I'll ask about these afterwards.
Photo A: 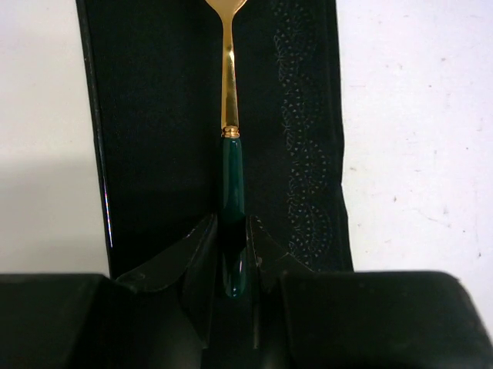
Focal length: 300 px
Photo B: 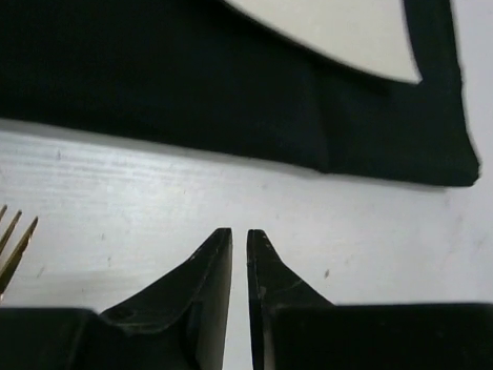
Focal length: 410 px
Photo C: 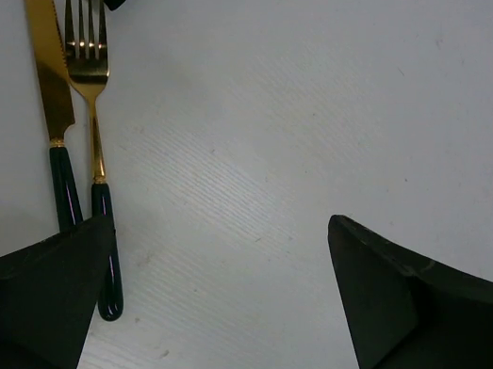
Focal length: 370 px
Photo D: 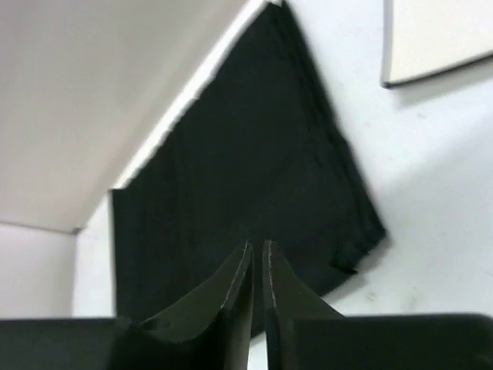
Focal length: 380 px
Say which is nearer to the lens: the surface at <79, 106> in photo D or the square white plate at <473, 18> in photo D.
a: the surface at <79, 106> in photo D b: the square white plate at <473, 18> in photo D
b
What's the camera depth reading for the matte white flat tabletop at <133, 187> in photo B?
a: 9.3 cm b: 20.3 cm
b
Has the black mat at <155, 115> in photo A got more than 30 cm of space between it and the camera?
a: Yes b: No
b
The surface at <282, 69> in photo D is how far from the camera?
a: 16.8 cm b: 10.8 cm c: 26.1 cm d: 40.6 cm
d
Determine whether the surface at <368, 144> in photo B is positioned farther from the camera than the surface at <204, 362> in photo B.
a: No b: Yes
b
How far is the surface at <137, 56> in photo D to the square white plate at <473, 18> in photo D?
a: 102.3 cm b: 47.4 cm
b
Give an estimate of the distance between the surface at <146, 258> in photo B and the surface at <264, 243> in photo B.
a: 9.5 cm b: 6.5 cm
a
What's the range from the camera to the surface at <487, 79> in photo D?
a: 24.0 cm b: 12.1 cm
a
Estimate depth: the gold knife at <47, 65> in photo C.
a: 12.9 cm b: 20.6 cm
b
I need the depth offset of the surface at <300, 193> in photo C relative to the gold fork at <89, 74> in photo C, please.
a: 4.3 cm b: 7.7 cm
b
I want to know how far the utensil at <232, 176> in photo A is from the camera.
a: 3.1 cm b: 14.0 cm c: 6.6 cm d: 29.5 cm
b
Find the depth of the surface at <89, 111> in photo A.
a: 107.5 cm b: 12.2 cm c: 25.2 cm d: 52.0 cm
b
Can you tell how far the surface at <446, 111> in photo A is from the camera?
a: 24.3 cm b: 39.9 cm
a
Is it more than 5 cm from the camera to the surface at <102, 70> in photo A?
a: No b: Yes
b
